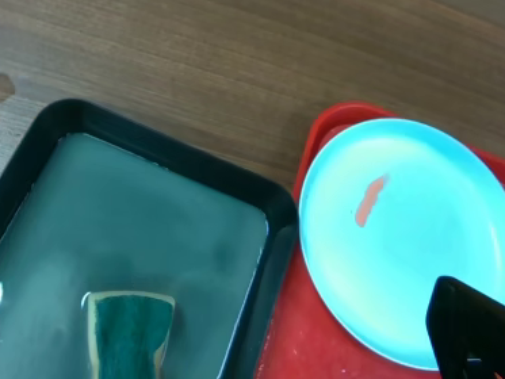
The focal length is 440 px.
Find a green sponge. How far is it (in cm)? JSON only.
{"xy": [130, 314], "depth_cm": 27.0}
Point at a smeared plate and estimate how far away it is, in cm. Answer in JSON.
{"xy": [397, 179], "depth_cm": 35.8}
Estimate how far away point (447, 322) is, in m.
0.088
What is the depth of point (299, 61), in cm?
38.9
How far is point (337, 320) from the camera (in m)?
0.310
